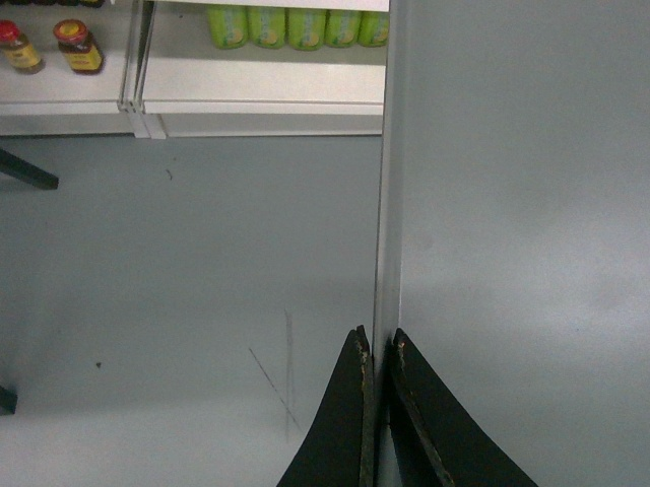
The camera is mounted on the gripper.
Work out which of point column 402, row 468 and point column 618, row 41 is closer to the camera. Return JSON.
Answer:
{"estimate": "point column 402, row 468"}
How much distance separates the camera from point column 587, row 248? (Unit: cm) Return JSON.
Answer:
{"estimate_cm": 11.2}
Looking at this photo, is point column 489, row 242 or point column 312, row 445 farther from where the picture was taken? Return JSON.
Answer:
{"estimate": "point column 489, row 242"}
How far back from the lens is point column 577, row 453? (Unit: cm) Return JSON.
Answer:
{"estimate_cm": 10.5}
